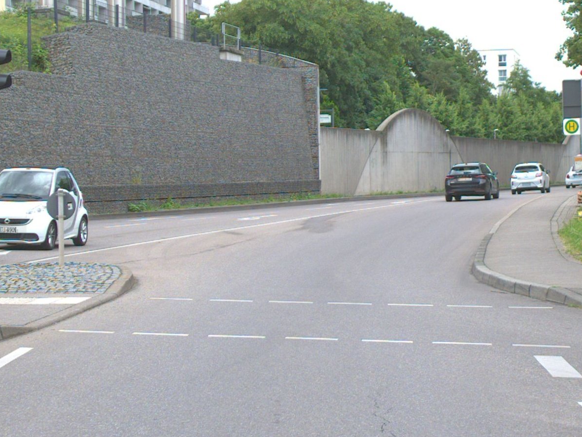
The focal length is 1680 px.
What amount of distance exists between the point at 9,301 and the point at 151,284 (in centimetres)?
336

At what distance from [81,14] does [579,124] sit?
22.8 meters

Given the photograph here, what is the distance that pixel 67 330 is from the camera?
15.6 m

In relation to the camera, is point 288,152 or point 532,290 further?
point 288,152

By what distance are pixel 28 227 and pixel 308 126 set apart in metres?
44.2

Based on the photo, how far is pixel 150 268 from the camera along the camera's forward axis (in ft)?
79.8

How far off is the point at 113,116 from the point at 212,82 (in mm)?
9926

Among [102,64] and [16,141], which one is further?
[102,64]

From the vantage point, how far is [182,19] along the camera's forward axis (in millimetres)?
73059

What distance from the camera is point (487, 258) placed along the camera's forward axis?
2831 centimetres

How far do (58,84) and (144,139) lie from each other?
6.53 metres

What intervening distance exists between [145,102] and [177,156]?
2.94 metres

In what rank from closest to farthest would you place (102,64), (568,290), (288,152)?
(568,290) → (102,64) → (288,152)

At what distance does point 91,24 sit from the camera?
55506 mm

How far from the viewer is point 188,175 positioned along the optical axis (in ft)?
198

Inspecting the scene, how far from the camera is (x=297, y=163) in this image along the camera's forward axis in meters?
72.0

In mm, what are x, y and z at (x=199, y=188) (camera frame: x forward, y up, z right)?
(60571, 1070, -3290)

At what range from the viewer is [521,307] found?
19.1 metres

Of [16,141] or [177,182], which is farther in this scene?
[177,182]

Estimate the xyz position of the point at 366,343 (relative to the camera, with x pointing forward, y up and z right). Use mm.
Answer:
(15037, -1113, 672)

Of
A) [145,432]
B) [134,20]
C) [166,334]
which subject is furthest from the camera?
[134,20]

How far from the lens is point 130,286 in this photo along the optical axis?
793 inches

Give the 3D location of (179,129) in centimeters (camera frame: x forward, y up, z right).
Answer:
(5992, 314, -399)
